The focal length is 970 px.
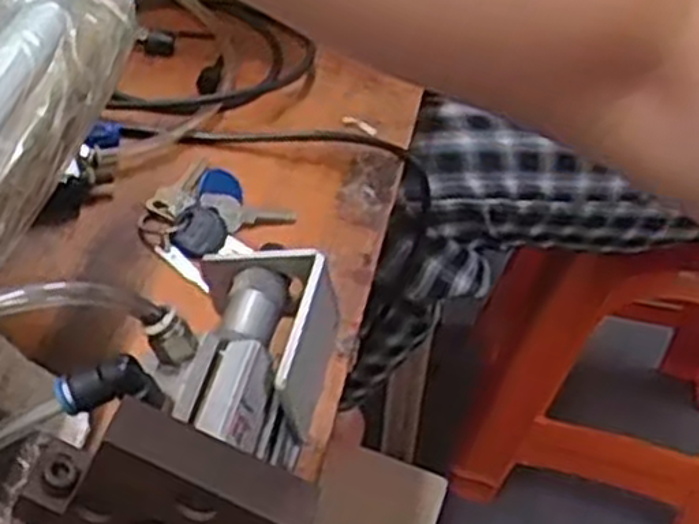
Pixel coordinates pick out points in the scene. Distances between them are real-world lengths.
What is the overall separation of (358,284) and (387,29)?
249 millimetres

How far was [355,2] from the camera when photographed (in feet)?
0.906

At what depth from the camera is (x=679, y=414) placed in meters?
1.525

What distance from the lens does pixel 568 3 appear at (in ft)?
0.905

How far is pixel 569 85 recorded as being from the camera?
294mm

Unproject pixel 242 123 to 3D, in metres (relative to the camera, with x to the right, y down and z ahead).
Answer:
(-0.071, -0.090, 0.633)

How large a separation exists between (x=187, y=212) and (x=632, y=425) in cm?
117.0

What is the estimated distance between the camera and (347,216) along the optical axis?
567 mm

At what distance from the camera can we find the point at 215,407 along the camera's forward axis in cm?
32.5

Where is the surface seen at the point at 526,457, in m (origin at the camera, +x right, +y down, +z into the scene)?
(0.212, 0.245, 1.258)

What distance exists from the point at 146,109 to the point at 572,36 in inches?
14.47

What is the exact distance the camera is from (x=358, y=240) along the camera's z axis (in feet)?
1.797

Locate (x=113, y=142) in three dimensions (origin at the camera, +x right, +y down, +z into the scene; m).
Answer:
(-0.140, -0.071, 0.561)

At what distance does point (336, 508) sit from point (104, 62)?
0.727 metres

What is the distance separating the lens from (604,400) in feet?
5.043

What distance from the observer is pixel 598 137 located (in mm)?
305
